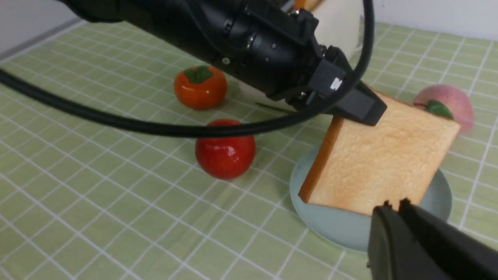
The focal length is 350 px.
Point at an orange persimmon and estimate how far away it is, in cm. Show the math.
Location: (200, 87)
Opposite edges: (174, 92), (227, 84)
Span in the image = sqrt((227 - 174)**2 + (92 - 84)**2) = 54 px
True span ~ 8.9 cm
Distance = focal length * true span / span in the image = 350 * 8.9 / 54 = 57.7 cm
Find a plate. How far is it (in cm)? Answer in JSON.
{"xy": [342, 230], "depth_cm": 40.5}
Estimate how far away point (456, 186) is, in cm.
43.8
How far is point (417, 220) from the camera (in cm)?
9.7
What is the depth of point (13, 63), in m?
0.822
